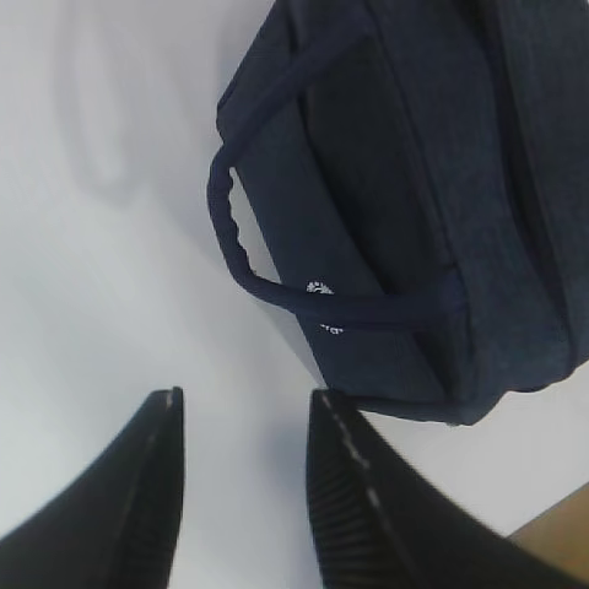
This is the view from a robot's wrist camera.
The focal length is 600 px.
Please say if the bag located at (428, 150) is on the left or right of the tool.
right

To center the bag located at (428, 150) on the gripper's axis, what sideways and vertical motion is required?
right by 5.9 cm, up by 4.0 cm

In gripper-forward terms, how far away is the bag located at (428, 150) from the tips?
about 9.5 cm

